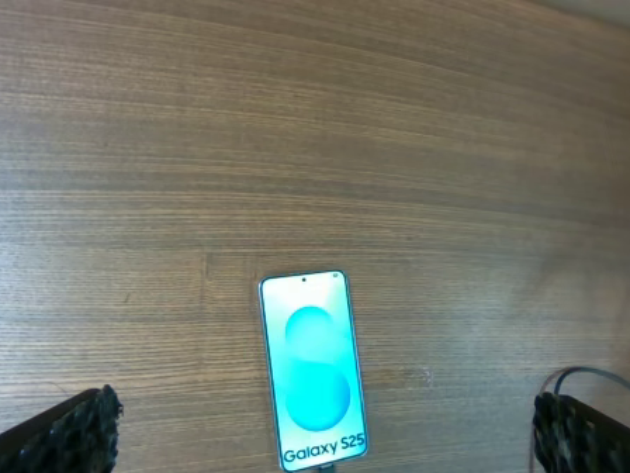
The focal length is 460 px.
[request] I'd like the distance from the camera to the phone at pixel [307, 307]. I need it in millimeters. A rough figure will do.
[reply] approx. 348 millimeters
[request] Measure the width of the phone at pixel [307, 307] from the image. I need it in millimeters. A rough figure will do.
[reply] approx. 68 millimeters
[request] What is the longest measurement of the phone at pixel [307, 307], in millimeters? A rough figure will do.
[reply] approx. 142 millimeters
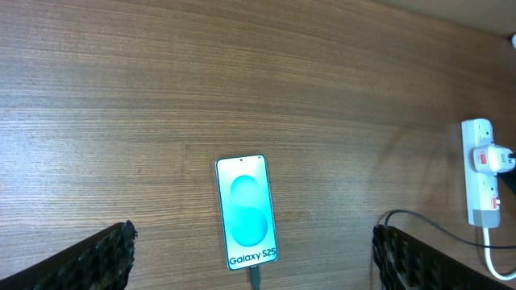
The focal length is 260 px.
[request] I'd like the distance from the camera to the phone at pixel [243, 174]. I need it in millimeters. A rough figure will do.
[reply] approx. 349 millimeters
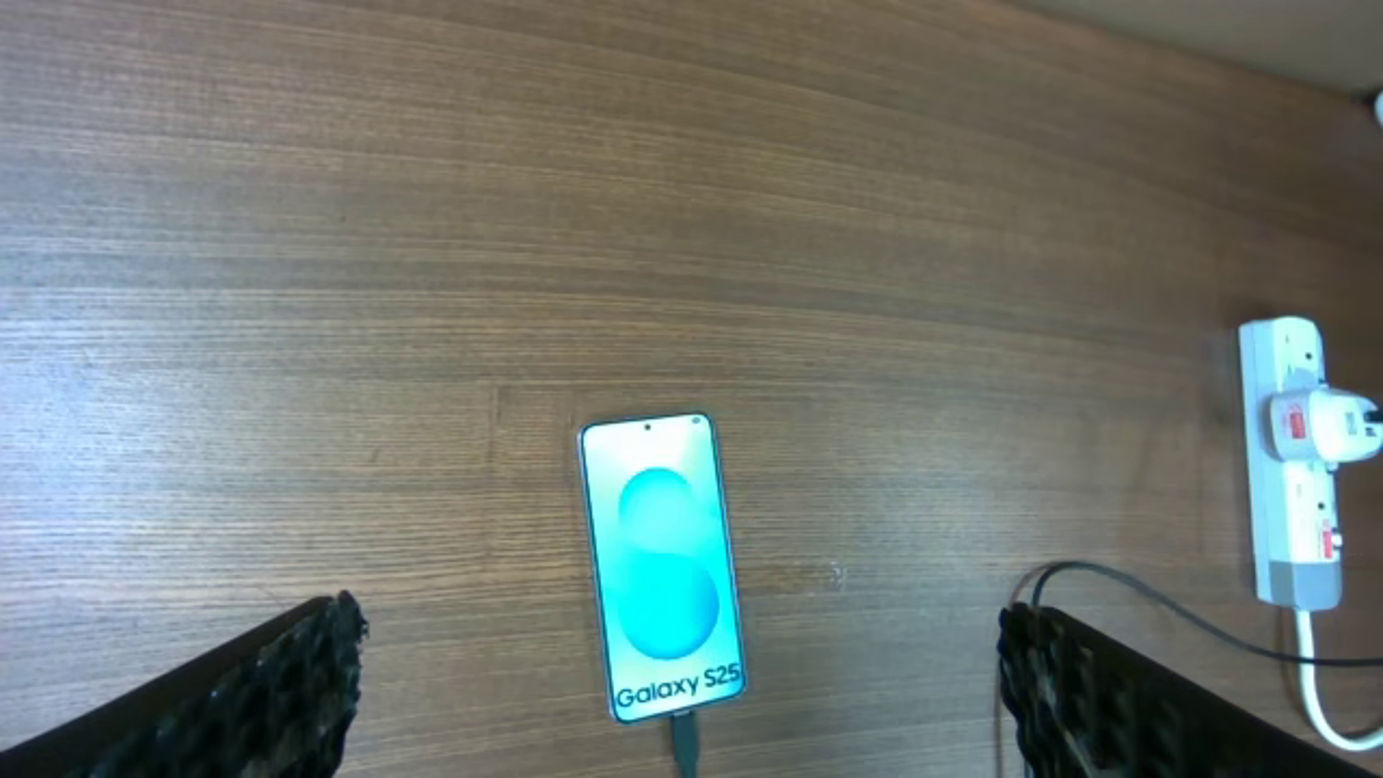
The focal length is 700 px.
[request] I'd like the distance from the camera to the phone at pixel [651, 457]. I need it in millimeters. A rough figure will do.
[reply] approx. 349 millimeters
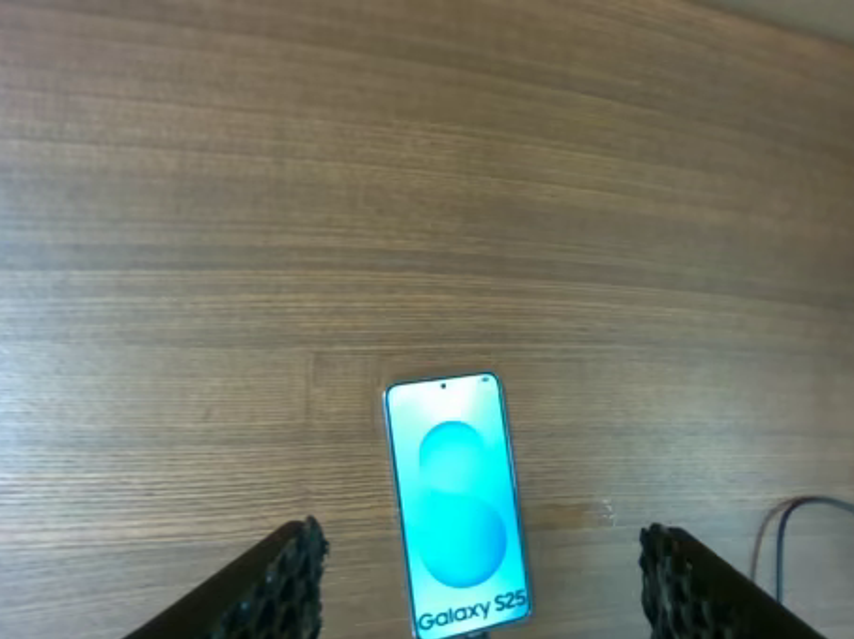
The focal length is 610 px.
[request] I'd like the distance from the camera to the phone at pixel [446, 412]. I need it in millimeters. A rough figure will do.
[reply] approx. 351 millimeters
